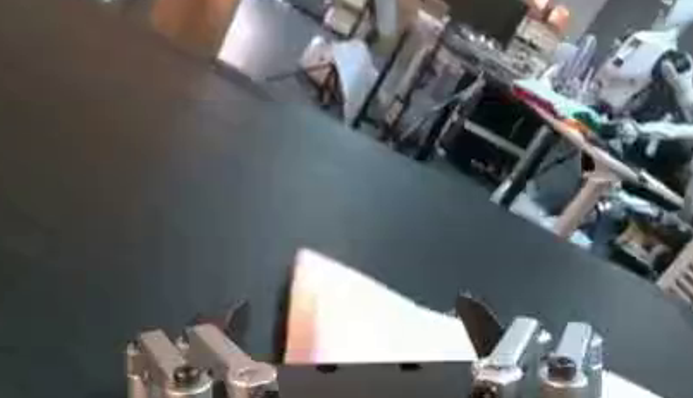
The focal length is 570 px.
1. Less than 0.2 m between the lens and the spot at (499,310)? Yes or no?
no
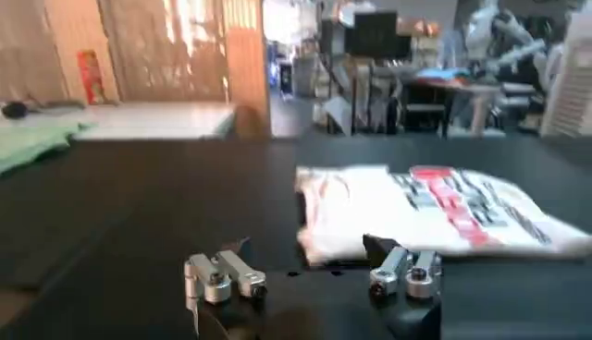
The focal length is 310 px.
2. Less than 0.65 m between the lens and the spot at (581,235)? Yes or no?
yes
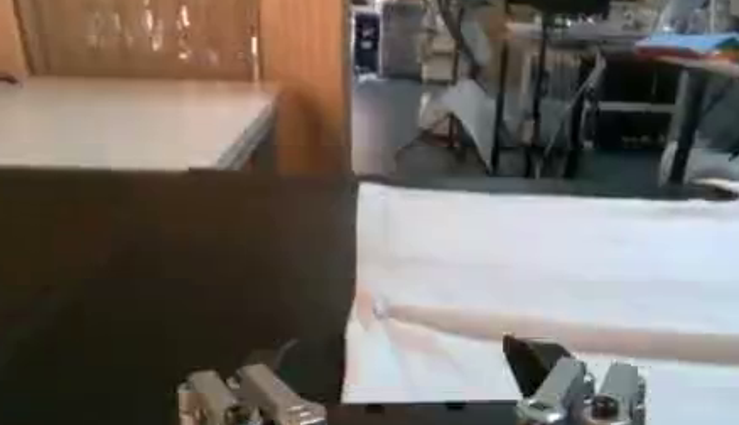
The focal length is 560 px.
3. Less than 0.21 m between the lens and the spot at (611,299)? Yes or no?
no
